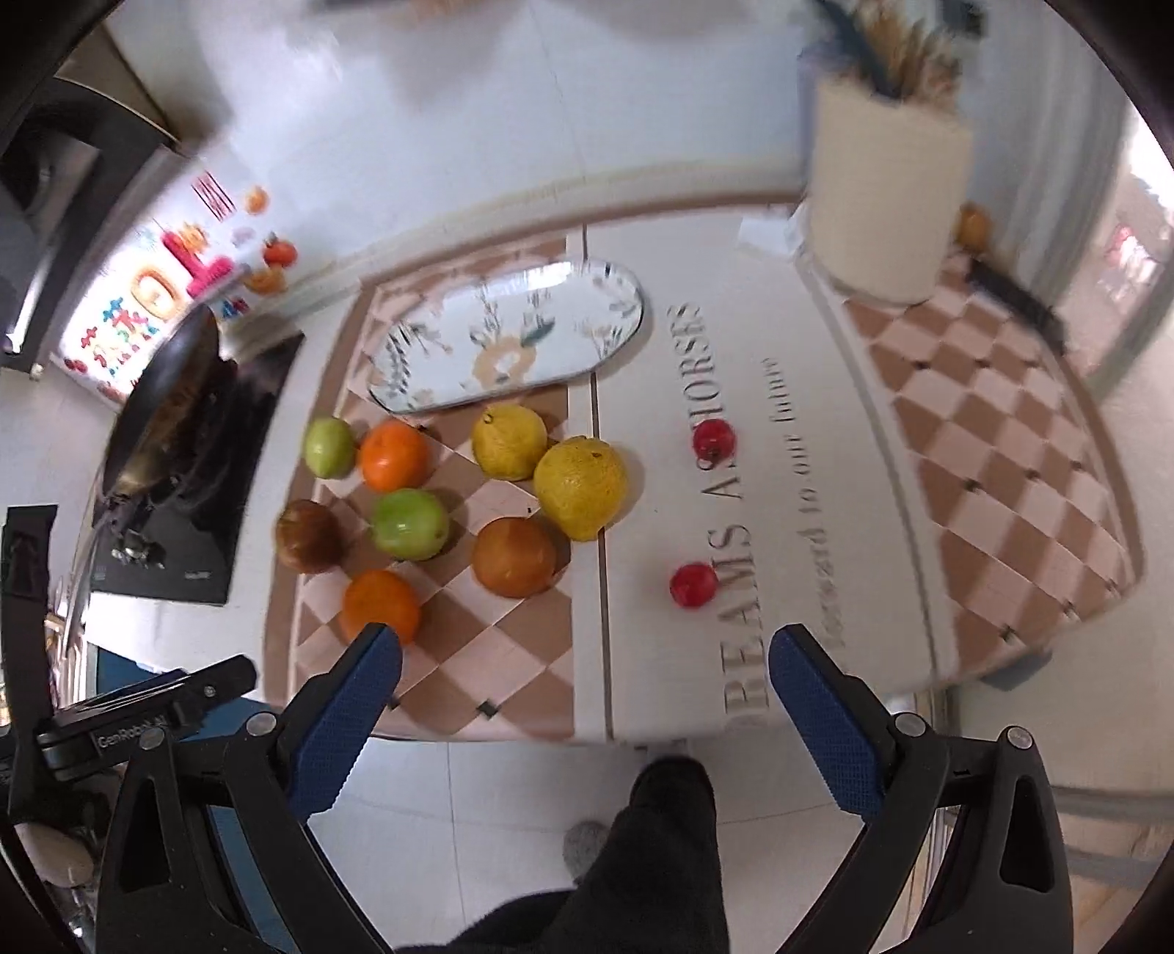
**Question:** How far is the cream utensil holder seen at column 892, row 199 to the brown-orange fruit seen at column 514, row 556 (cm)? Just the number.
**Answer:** 41.2

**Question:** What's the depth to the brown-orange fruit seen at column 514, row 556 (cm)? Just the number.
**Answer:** 28.0

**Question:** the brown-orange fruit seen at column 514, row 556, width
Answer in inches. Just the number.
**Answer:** 2.2

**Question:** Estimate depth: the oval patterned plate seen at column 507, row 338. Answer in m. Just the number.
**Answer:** 0.415

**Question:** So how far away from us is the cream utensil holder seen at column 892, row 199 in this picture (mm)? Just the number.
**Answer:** 247

